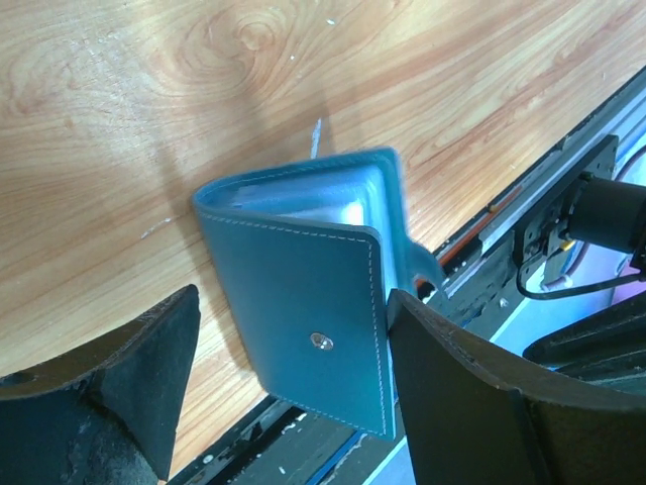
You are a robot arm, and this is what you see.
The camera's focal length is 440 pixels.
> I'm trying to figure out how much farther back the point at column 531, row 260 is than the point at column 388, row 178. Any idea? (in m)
Depth difference is 0.256 m.
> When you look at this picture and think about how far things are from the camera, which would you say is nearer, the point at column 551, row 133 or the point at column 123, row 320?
I'd say the point at column 123, row 320.
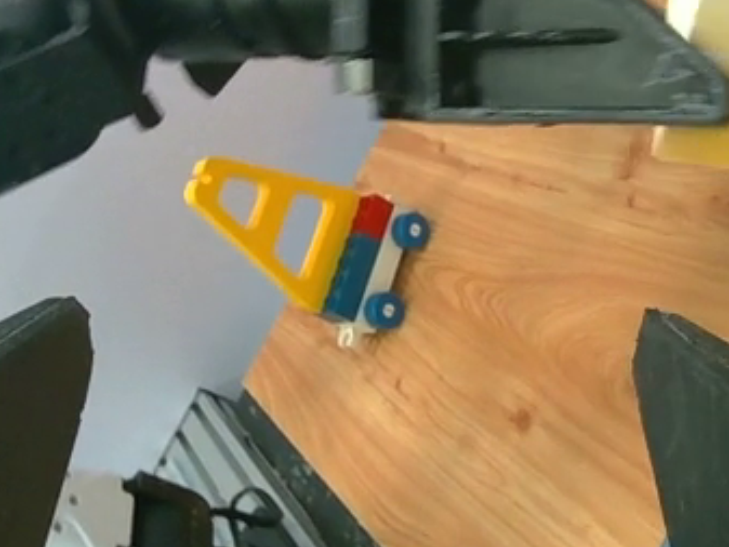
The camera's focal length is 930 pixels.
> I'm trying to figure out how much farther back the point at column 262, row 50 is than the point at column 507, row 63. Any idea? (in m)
Depth difference is 0.047 m.
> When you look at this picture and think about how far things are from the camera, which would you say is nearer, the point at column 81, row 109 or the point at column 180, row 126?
I'd say the point at column 81, row 109.
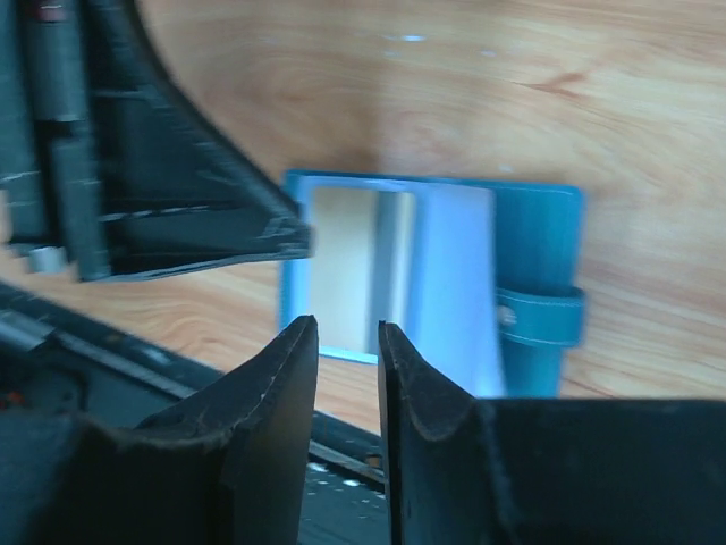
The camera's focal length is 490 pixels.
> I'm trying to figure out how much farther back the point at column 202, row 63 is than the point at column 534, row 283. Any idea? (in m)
Depth difference is 0.066 m.
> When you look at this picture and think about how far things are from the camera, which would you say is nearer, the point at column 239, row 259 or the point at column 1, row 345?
I'd say the point at column 239, row 259.
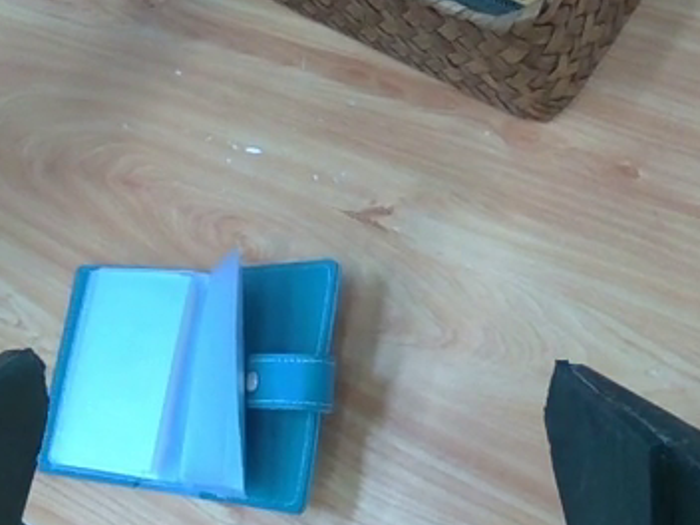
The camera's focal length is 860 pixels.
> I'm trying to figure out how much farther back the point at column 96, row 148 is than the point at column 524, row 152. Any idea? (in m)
Depth difference is 0.080 m.
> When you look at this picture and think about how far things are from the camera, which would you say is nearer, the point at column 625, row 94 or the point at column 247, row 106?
I'd say the point at column 625, row 94.
